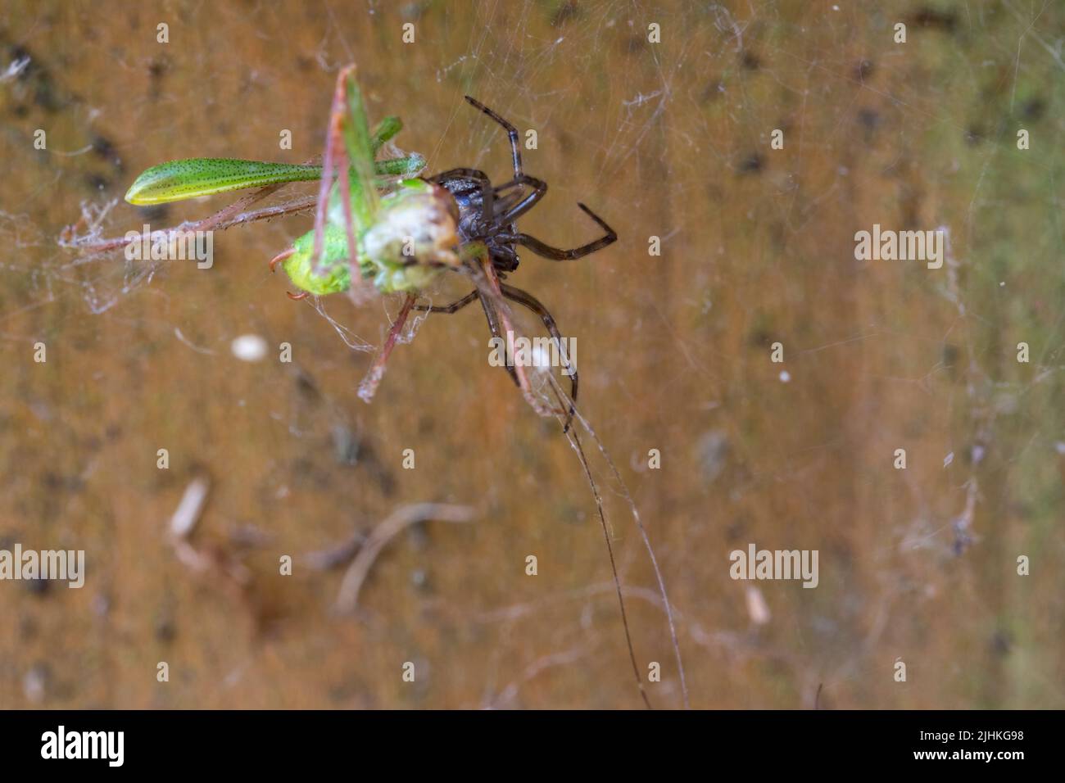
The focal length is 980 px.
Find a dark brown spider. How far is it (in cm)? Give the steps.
Position in the image: (504, 236)
Edge pixels: (469, 98), (568, 427)
Size in the image = sqrt((568 - 469)^2 + (427 - 98)^2) = 344 px
Physical size ≈ 2.2 cm
Depth = focal length * physical size / size in the image = 980 * 2.2 / 344 = 6.3 cm
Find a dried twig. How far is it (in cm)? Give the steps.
Position in the image: (387, 536)
Edge pixels: (336, 603), (440, 503)
Size in the image = sqrt((440 - 336)^2 + (603 - 503)^2) = 144 px
Physical size ≈ 1.2 cm
Depth = focal length * physical size / size in the image = 980 * 1.2 / 144 = 8.2 cm
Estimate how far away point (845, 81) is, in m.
0.078
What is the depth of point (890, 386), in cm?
8.3
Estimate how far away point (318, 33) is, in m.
0.075
